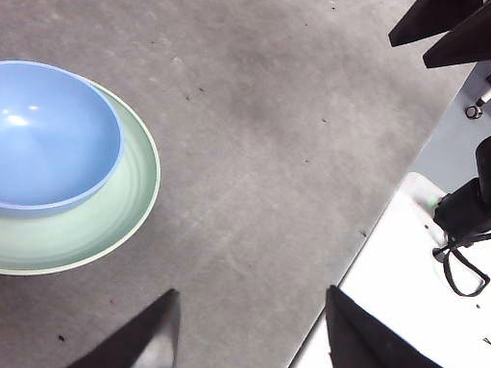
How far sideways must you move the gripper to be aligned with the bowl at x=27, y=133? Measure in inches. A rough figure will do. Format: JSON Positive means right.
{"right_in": -7}

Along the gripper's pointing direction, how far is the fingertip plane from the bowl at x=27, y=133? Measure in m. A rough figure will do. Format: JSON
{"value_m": 0.24}

